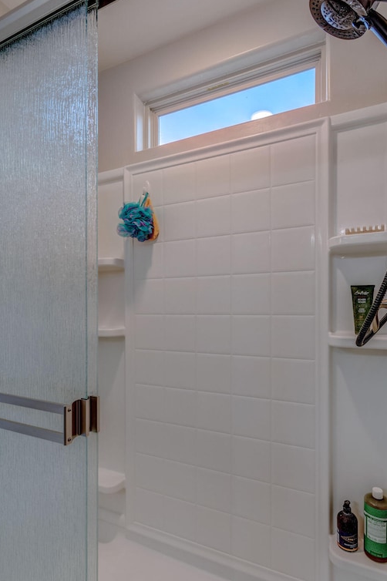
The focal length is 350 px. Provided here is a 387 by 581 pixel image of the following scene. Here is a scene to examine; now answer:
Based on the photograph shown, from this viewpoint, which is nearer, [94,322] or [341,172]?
[94,322]

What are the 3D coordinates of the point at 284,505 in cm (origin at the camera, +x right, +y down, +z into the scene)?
(31, 74, 116)

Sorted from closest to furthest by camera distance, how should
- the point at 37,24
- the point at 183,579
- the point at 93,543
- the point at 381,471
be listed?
the point at 93,543 < the point at 37,24 < the point at 381,471 < the point at 183,579

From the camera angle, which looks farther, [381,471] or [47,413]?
[381,471]

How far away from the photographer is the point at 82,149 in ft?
2.42

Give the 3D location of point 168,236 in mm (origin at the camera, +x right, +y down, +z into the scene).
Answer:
(-101, -218, 1442)

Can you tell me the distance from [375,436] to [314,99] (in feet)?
3.86

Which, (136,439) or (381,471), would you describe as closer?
(381,471)

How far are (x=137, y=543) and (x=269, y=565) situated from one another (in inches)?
22.7

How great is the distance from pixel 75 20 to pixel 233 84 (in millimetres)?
807

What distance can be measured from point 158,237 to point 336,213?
698 millimetres

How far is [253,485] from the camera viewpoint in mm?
1216

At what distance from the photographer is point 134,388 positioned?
1489 mm

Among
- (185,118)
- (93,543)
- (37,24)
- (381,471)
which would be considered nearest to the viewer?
(93,543)

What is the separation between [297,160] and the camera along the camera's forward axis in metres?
1.19

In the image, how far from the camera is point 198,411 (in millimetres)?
1337

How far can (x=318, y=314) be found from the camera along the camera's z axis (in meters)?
1.13

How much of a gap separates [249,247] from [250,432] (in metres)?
0.67

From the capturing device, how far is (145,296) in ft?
4.87

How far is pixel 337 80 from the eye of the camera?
1.16m

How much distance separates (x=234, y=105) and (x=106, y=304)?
100cm

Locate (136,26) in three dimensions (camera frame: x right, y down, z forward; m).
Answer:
(-0.22, -1.02, 1.40)

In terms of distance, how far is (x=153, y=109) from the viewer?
1.62 m
